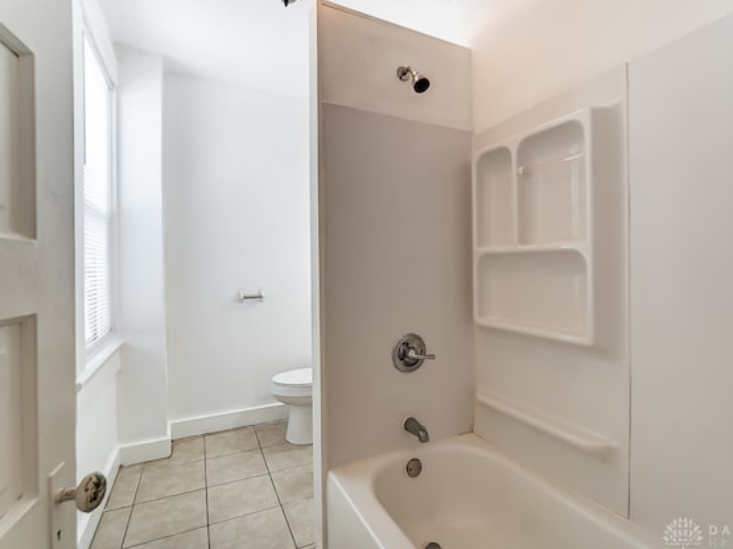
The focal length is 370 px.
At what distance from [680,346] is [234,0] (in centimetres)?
246

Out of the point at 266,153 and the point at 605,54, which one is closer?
the point at 605,54

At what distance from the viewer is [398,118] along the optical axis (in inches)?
59.1

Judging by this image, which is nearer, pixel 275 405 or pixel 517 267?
pixel 517 267

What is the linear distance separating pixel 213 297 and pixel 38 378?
92.7 inches

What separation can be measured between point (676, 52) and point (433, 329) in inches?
46.0

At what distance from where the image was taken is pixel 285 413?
3021mm

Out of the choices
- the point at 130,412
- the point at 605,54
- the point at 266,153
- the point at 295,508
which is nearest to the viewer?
the point at 605,54

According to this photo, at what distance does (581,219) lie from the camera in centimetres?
114

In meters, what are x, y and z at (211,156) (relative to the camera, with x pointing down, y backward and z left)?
(-0.88, -2.80, 1.14)

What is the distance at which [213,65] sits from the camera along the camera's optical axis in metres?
2.60

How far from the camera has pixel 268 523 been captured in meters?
1.81

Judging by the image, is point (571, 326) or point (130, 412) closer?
point (571, 326)

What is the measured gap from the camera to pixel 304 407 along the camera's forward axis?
259 cm

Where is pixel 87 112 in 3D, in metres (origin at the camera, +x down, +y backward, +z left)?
(-0.85, -2.02, 1.46)

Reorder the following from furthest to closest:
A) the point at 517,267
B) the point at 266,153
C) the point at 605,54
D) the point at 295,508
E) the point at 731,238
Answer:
1. the point at 266,153
2. the point at 295,508
3. the point at 517,267
4. the point at 605,54
5. the point at 731,238

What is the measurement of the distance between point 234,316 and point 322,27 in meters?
2.14

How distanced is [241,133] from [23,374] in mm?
2703

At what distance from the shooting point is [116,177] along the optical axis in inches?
96.0

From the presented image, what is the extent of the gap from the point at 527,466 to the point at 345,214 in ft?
3.90

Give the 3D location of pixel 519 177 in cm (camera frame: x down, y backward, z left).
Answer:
(-36, -131, -56)

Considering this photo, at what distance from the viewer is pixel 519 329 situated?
1.32 metres

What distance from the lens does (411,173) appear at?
1.52 meters
